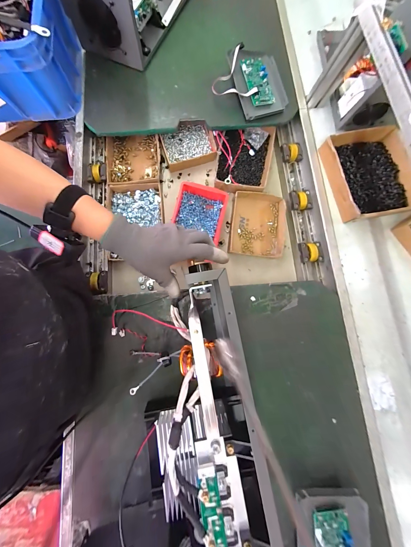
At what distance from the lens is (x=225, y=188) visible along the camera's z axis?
0.610 meters

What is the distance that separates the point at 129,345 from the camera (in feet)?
1.661

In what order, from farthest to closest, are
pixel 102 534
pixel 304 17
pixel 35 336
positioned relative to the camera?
pixel 304 17
pixel 102 534
pixel 35 336

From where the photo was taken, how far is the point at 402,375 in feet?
1.884

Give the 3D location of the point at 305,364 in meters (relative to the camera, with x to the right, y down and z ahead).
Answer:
(0.217, 0.193, 0.555)

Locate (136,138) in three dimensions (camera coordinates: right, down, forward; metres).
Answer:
(-0.220, -0.430, 0.618)

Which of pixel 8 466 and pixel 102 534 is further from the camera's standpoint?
pixel 102 534

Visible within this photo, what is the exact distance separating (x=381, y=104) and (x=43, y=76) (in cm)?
79.1

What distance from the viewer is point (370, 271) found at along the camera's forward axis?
0.580m

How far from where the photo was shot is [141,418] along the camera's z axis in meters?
0.501

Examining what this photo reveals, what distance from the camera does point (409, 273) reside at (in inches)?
22.95

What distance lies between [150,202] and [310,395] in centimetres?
60.3

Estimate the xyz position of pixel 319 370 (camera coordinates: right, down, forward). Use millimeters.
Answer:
(244, 202, 550)

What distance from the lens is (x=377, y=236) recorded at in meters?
0.586

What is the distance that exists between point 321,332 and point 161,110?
0.718m

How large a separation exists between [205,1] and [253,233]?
79.0 centimetres

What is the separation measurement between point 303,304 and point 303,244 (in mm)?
155

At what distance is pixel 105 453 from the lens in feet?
1.648

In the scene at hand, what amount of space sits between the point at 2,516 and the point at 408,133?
3.324 ft

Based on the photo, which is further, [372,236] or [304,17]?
[304,17]

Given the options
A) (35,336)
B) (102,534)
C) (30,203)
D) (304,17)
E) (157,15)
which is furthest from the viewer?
(304,17)

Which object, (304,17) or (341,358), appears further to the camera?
(304,17)

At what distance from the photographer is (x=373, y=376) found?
570 millimetres
